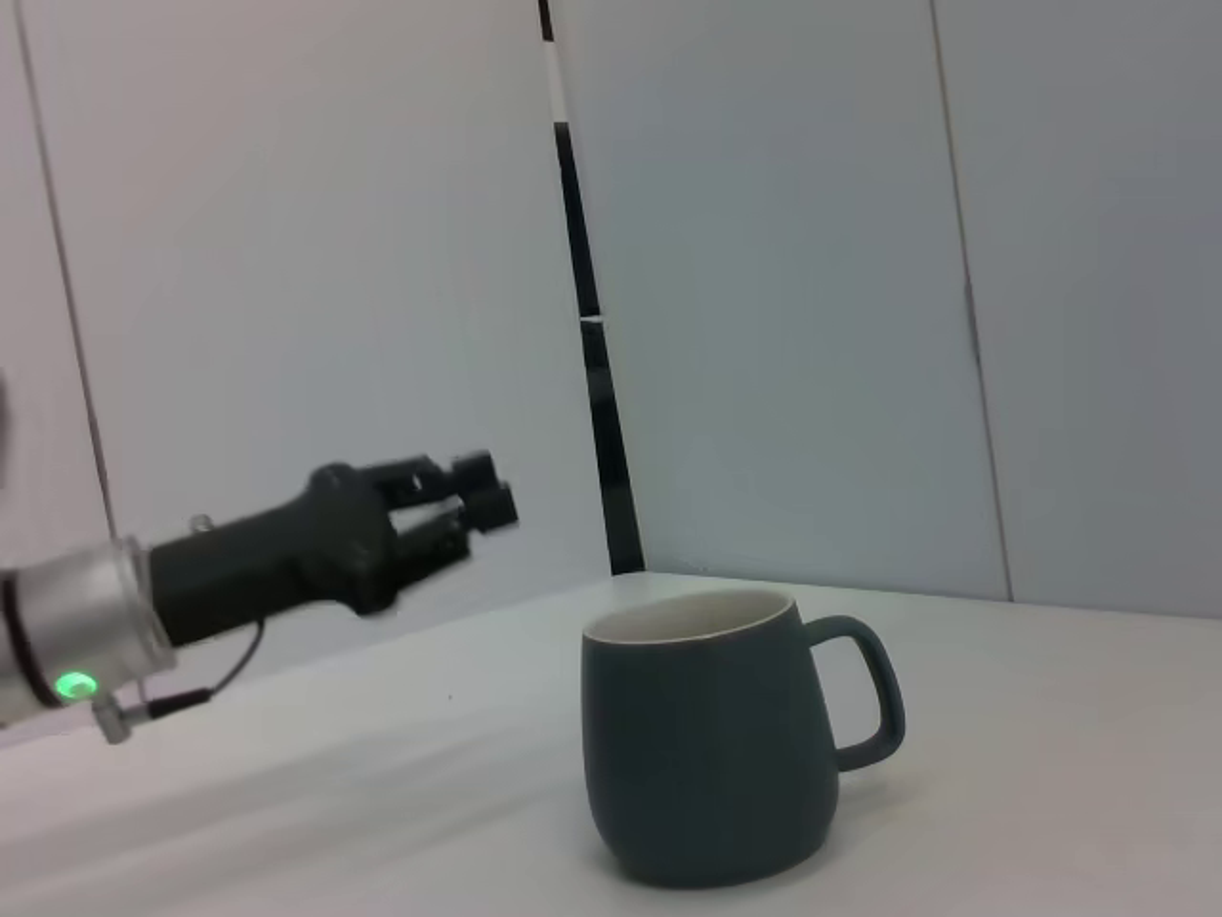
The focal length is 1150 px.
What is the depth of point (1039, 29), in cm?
64.7
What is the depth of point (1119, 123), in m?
0.621
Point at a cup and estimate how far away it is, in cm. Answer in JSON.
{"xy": [715, 763], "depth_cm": 39.1}
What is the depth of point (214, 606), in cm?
45.3
